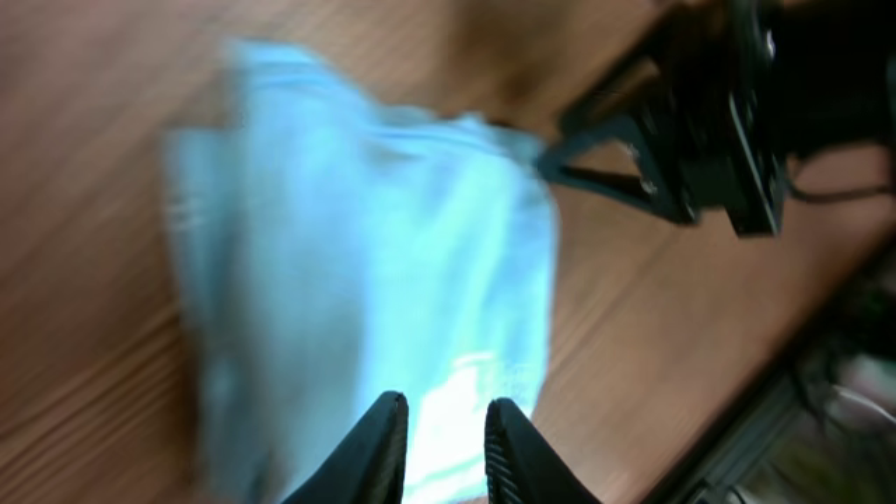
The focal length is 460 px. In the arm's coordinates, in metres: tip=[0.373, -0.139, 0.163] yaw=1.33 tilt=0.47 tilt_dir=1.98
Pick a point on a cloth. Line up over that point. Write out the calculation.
Cloth: pixel (361, 223)
Spot straight below the gripper: (334, 265)
Error right in the image ≈ 0.015 m
Error up in the image ≈ 0.021 m
Image right, in the arm's axes = (cos(yaw), sin(yaw)) = (cos(1.33), sin(1.33)) = (0.238, 0.971)
Image up, in the arm's axes = (-sin(yaw), cos(yaw)) = (-0.971, 0.238)
Move = error right · image right + error up · image up = 0.015 · (0.238, 0.971) + 0.021 · (-0.971, 0.238) = (-0.017, 0.020) m
New position = tip + move = (0.373, -0.139) + (-0.017, 0.020) = (0.356, -0.119) m
Distance to move = √((-0.017)² + 0.020²) = 0.026 m
Already lined up (within 0.02 m)? 0.026 ≥ 0.02, so no
